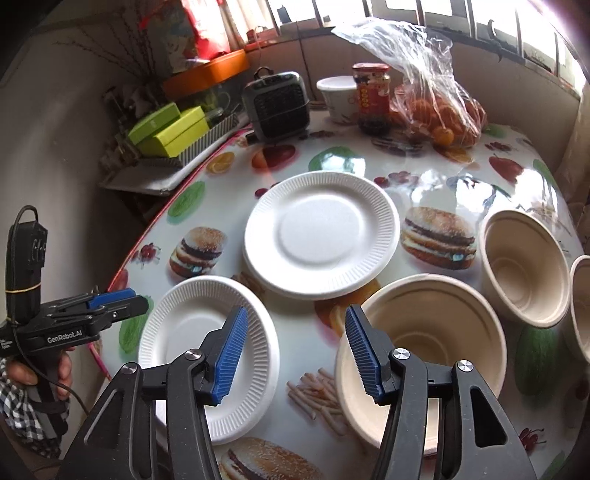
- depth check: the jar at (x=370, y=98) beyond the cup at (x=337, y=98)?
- no
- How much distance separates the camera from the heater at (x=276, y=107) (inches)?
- 13.9 in.
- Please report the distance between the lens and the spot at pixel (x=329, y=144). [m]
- Roughly 0.371 m.
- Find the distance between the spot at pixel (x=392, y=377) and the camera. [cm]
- 6.6 cm or so.
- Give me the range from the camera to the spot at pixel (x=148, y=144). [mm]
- Approximately 489 mm.
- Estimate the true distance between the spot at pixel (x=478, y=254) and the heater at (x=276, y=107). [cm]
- roughly 38.9 cm
